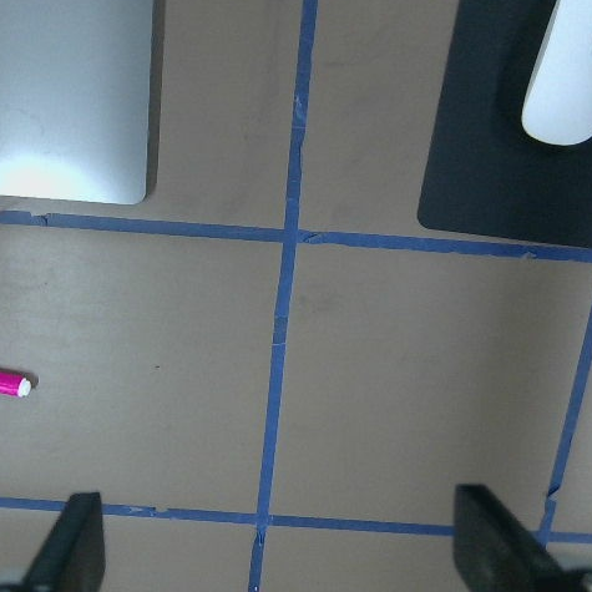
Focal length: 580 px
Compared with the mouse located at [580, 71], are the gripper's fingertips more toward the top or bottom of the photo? The gripper's fingertips are closer to the bottom edge than the mouse located at [580, 71].
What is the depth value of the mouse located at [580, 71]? Around 383 millimetres.
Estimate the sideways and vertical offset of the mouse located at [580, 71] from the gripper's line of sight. Shift it 220 millimetres right and 185 millimetres up.
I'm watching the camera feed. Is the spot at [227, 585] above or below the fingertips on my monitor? The spot at [227, 585] appears below the fingertips in the picture.
